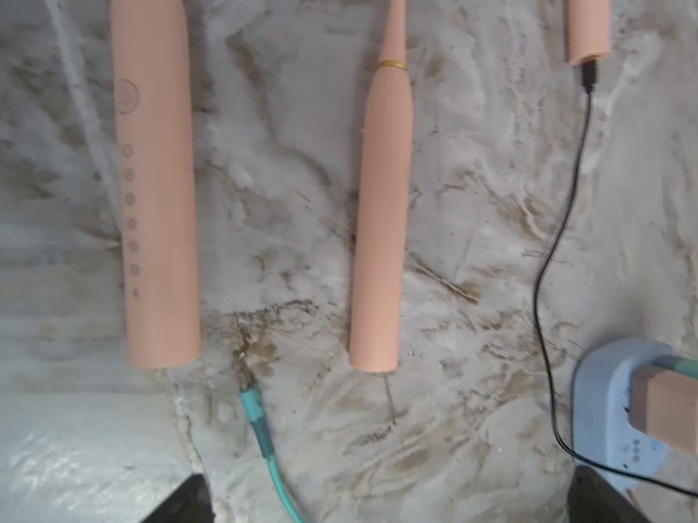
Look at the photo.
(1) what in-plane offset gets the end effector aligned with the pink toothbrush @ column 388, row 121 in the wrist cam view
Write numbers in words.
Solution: Zero centimetres to the right, six centimetres up.
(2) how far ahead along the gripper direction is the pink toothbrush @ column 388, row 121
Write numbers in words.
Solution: Thirteen centimetres.
